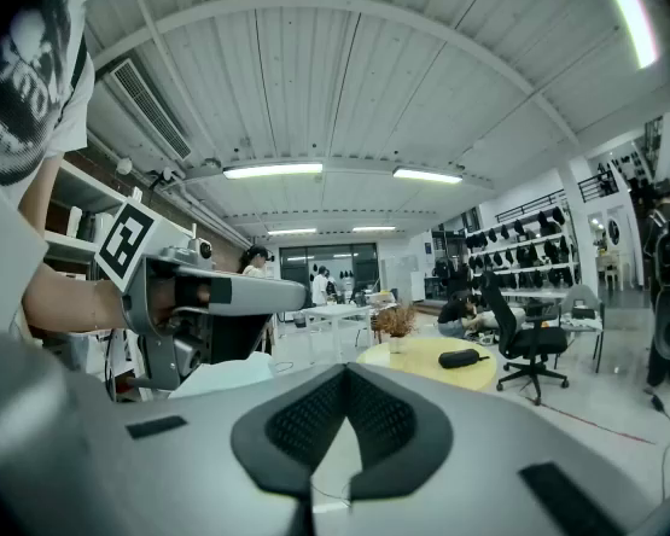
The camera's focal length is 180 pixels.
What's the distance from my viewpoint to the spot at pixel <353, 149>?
2.20 meters

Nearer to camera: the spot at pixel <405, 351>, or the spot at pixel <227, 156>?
The spot at pixel <405, 351>

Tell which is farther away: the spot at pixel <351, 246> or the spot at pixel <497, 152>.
The spot at pixel <351, 246>

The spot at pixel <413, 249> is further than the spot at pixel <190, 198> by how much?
3.05 meters

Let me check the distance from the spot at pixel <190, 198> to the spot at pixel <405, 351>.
3.27 meters

